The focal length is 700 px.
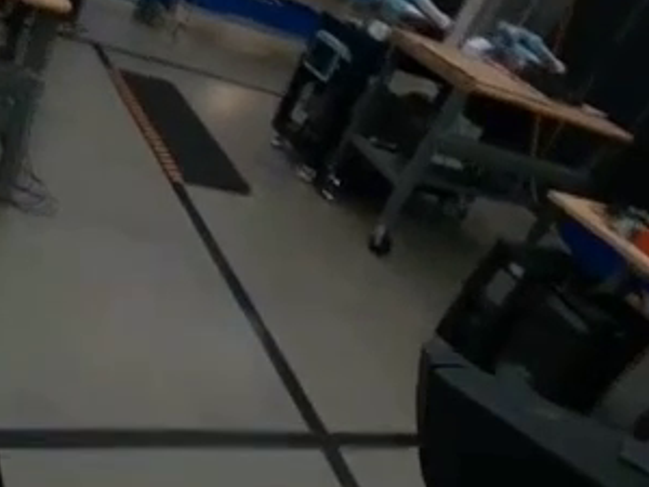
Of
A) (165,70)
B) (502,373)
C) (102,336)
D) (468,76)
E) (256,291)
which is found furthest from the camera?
(165,70)

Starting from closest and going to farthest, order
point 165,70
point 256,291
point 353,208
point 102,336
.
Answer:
point 102,336 → point 256,291 → point 353,208 → point 165,70

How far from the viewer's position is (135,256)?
282.1 cm

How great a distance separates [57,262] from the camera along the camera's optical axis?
251.3 centimetres

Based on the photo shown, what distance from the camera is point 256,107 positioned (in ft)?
18.03

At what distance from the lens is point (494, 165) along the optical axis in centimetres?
426.5

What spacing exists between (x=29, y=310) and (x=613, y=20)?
4869 millimetres

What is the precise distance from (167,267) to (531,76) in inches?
116.13

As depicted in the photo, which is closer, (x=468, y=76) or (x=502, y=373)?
(x=502, y=373)

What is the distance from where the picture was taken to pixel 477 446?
0.09 m

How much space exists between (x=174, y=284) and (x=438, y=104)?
2169 millimetres

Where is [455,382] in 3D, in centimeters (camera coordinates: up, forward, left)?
(-1.9, 9.8, -1.7)

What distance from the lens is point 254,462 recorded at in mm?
2152

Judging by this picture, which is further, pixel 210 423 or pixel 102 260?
pixel 102 260

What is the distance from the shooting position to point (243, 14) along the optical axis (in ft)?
19.69

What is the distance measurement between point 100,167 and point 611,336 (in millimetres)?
2415

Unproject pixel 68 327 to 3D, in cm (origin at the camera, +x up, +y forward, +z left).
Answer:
(-28.2, 223.1, 85.6)

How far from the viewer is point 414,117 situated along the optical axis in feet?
14.43

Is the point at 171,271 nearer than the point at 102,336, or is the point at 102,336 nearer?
the point at 102,336

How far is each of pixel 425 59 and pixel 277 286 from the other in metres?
1.64

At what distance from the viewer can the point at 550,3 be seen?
230.60 inches

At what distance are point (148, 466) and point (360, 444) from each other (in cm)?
85.1

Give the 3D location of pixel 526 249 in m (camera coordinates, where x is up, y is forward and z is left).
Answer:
(-0.034, 3.510, -0.919)
